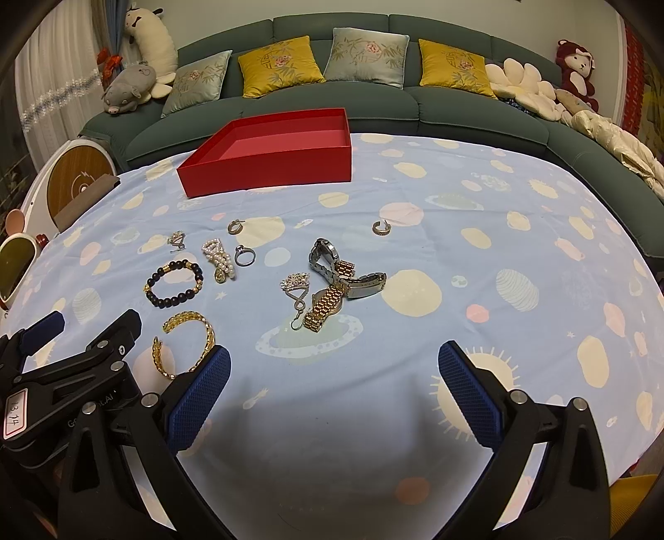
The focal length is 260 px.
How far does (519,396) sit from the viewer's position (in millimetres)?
61

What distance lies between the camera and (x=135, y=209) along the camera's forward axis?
313mm

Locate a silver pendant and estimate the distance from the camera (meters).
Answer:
(297, 290), 0.199 meters

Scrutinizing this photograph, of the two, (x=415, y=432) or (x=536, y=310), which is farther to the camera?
(x=536, y=310)

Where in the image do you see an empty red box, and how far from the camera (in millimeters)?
(270, 160), 283 millimeters

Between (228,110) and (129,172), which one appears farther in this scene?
(228,110)

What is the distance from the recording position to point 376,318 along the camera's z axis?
177 mm

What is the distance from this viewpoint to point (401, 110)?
806 mm

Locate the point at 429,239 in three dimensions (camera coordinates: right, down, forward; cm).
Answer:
(9.3, -2.8, 23.0)

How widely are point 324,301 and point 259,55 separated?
1.453 meters

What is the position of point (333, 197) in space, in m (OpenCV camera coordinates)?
(0.002, -0.082, 0.285)

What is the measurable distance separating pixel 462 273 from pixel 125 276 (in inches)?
13.65

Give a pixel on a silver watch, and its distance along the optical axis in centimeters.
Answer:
[344, 270], 19.4 centimeters

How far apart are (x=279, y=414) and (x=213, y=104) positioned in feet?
4.378

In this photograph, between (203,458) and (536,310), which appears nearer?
(203,458)

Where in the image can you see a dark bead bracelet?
(174, 283)

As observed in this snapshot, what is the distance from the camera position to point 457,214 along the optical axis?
256mm

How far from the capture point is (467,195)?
284mm

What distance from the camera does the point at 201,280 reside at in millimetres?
210

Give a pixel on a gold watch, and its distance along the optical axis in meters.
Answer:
(326, 307), 0.180 meters

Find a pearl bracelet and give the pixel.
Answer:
(218, 261)

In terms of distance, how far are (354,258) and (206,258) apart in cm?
14.4

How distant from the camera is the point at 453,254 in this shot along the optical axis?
21.4 cm
